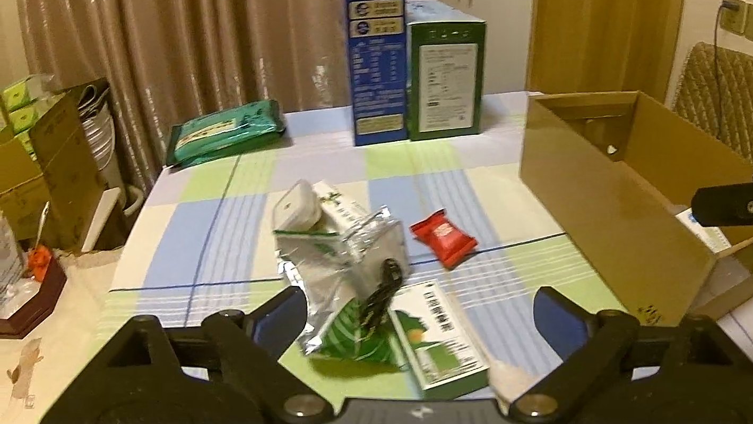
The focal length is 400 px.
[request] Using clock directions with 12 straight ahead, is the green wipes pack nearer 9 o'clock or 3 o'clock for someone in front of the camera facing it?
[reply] 3 o'clock
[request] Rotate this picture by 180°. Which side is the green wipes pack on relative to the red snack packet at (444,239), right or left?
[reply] Right
